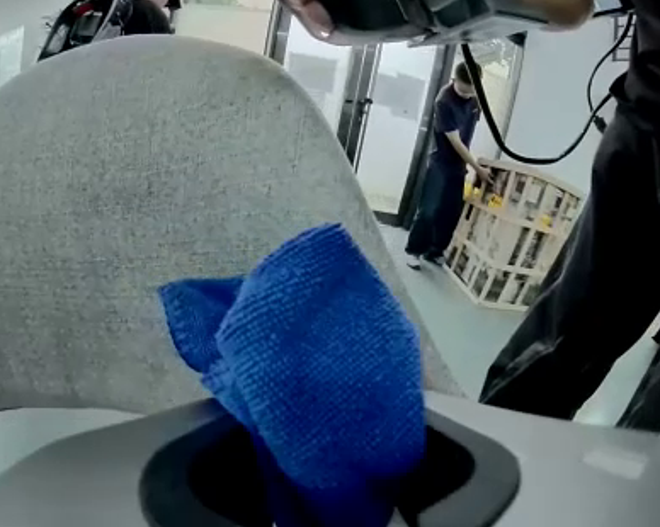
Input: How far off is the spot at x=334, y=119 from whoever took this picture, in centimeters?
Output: 222.8
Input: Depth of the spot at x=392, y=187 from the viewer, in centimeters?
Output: 256.8
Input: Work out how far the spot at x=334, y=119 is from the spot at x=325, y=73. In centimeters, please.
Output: 43.6
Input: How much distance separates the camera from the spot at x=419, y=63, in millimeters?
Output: 2048
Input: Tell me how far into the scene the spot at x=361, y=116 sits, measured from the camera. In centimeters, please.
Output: 222.2
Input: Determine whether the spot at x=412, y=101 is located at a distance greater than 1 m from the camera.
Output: yes
